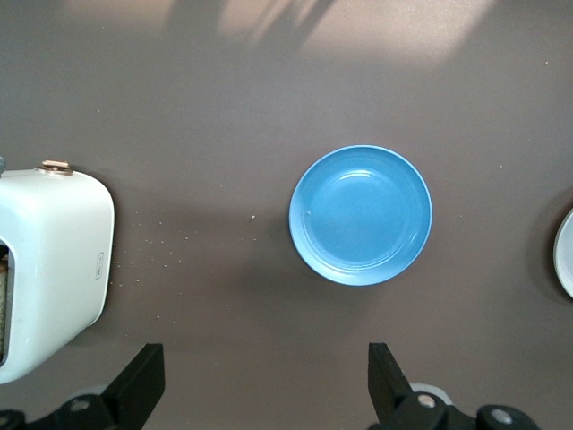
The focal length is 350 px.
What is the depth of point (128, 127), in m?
0.478
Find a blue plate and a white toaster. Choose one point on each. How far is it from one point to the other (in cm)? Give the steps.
Blue plate: at (361, 212), depth: about 49.7 cm
White toaster: at (56, 210), depth: about 36.6 cm
Difference in the image plane: about 35.0 cm
Depth difference = 49.7 - 36.6 = 13.1 cm
Straight-line distance = sqrt(difference in the image plane^2 + depth difference^2) = sqrt(35.0^2 + 13.1^2) = 37.4 cm
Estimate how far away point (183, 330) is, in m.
0.533
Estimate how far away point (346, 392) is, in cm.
55.6
